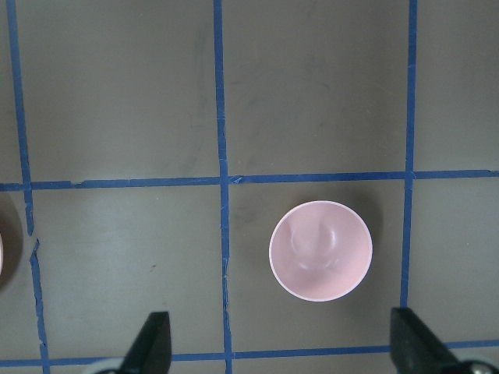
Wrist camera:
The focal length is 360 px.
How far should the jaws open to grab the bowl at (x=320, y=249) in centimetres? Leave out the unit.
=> 11.8
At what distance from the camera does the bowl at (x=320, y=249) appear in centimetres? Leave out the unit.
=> 46.8
